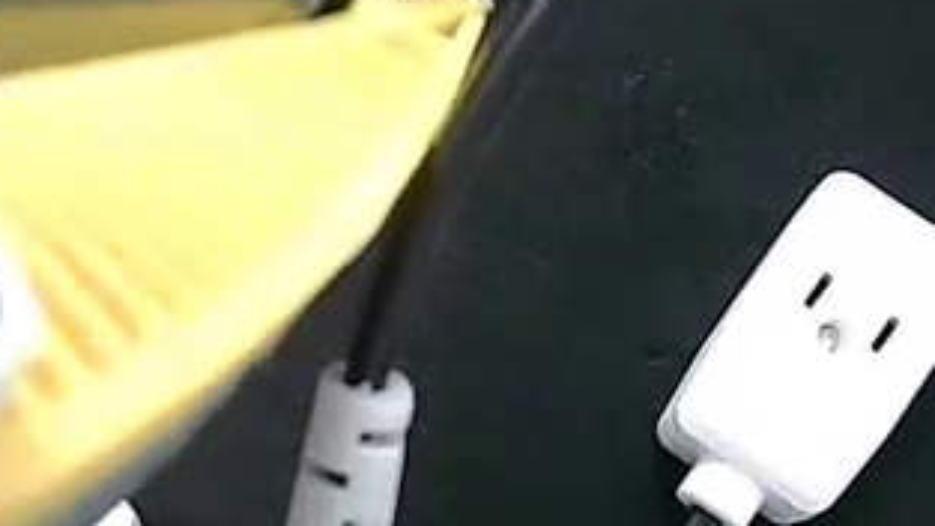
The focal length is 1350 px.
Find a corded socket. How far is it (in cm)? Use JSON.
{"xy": [822, 351], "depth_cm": 20.4}
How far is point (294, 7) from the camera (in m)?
0.112
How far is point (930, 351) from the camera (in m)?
0.204
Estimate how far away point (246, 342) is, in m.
0.079
